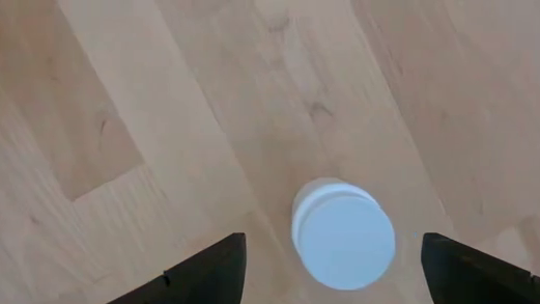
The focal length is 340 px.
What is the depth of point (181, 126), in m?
0.183
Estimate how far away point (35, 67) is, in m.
0.179
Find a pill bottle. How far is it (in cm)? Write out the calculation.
Position in the image: (342, 236)
Edges: (298, 257), (383, 208)
Size in the image = sqrt((383 - 298)**2 + (257 - 208)**2) = 98 px
True size ~ 3.4 cm
Depth = focal length * true size / size in the image = 340 * 3.4 / 98 = 11.8 cm
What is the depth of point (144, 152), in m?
0.184
